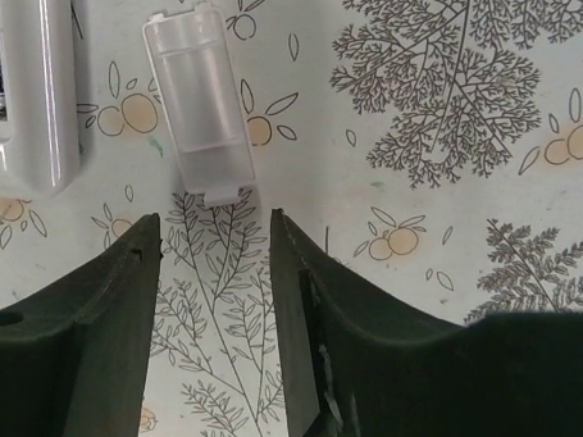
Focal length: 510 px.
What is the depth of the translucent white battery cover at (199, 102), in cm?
16.0
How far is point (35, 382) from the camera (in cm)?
5.1
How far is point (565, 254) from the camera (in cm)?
16.1
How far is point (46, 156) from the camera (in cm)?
14.6
